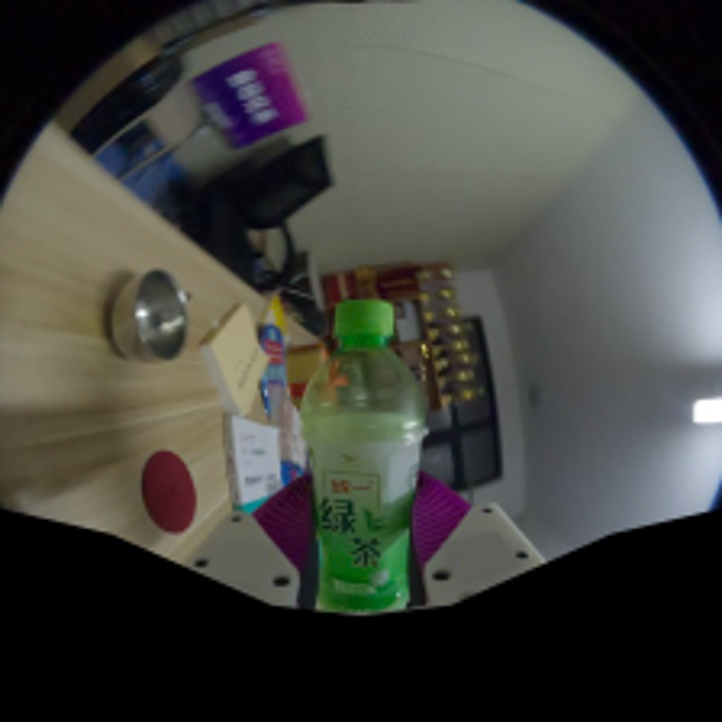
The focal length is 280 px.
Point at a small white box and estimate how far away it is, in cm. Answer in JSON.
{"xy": [256, 446], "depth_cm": 44.8}
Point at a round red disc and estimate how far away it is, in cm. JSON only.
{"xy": [169, 491], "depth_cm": 21.4}
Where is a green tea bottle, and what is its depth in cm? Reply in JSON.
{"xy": [362, 452], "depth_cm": 9.7}
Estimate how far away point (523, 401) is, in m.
3.24
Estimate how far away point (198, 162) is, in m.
1.06
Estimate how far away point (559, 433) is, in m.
2.50
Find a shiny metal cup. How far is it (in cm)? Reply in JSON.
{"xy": [149, 311], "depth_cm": 20.1}
